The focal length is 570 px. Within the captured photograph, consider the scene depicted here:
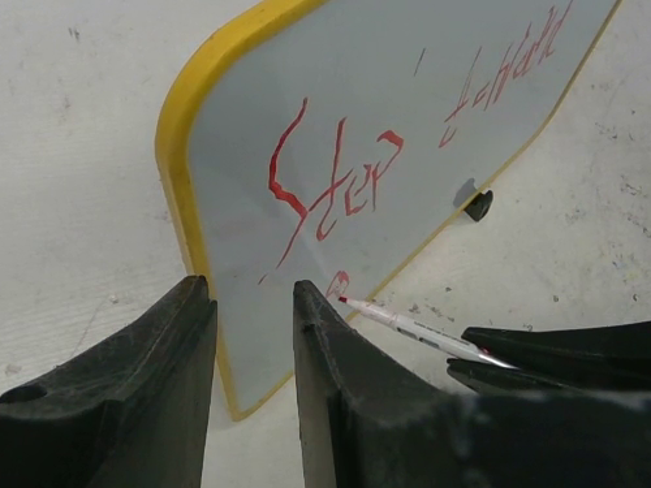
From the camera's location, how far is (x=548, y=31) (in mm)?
293

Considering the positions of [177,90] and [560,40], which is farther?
[560,40]

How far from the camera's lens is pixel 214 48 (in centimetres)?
11.5

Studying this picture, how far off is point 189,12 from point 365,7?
336mm

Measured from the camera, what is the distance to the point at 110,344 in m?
0.09

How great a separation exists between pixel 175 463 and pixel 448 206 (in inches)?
12.70

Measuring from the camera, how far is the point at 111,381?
0.08m

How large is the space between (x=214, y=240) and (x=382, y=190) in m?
0.11

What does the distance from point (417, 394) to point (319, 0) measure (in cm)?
9.3

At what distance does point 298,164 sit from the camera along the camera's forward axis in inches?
6.74

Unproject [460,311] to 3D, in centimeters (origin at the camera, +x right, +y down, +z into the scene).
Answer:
(9.9, 5.0, 43.4)

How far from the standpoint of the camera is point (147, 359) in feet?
0.28

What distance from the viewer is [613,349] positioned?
0.870ft

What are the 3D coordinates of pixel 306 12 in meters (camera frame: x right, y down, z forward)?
(-0.004, -0.053, 0.127)

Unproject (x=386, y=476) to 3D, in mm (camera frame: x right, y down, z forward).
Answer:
(5, 18, 44)

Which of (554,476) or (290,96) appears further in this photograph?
(290,96)

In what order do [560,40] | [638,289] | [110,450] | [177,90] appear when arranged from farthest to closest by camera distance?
[638,289]
[560,40]
[177,90]
[110,450]

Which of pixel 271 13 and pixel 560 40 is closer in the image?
pixel 271 13

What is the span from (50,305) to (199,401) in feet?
0.86

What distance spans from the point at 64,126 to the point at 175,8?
135 mm

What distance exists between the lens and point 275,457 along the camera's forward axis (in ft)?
1.18

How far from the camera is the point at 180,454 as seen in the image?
0.327 ft

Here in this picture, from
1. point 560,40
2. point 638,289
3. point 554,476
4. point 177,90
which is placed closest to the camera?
point 554,476
